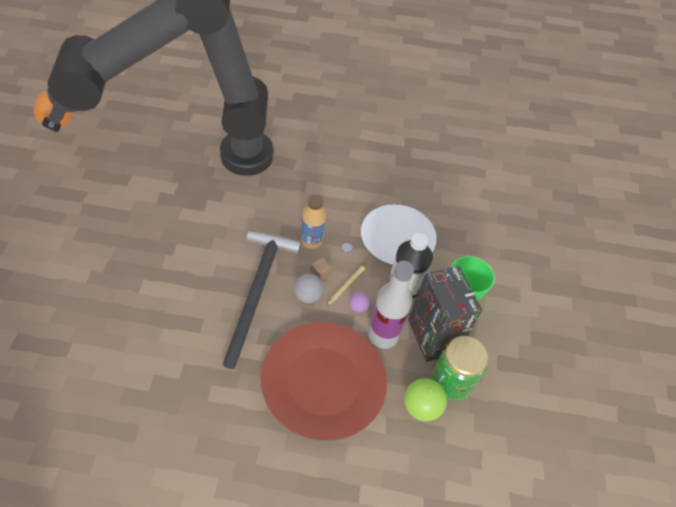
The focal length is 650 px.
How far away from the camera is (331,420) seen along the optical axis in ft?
3.713

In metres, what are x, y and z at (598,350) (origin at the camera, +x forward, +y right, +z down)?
(1.274, 0.502, 0.187)

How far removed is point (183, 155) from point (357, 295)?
1.770 feet

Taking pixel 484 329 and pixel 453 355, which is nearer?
pixel 453 355

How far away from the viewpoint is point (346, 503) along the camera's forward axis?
1.063m

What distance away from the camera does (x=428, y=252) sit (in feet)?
3.977

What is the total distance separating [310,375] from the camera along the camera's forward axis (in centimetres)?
118.1

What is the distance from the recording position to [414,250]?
1.198 meters

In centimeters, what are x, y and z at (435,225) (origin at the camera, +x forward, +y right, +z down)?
(141.3, 21.1, -6.1)

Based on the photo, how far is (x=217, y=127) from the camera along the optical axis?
152.3 centimetres

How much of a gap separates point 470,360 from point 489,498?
9.01 inches

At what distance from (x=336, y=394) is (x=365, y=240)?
34.3cm

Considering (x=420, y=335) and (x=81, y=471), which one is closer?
(x=81, y=471)

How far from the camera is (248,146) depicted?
139.9cm

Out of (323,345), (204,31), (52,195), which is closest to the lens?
(204,31)

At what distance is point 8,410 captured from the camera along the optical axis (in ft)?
3.586

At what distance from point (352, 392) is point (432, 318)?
0.197 meters
